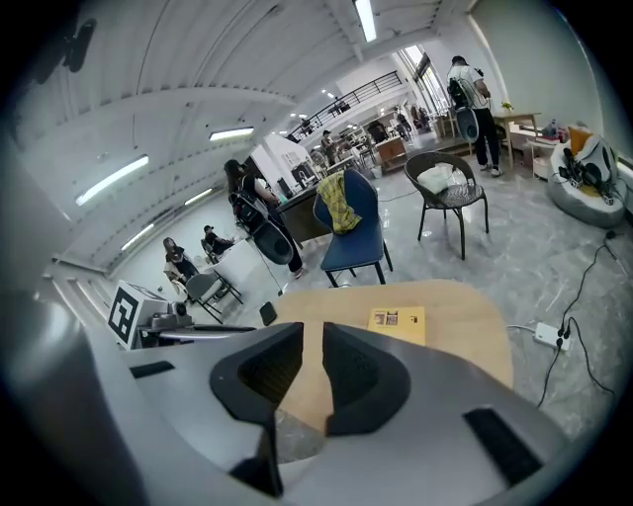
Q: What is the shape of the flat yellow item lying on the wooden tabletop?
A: Roughly rectangular
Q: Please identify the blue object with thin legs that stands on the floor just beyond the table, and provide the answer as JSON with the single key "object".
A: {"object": "chair"}
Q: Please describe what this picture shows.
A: The picture shows a wide-angle view, past a grey gripper with black fingers, of a bright indoor workspace with a wooden table, several chairs, and people standing and sitting in the background.
Q: Between the spot at <382, 295> and the spot at <399, 323>, which is further from where the shot was taken?
A: the spot at <382, 295>
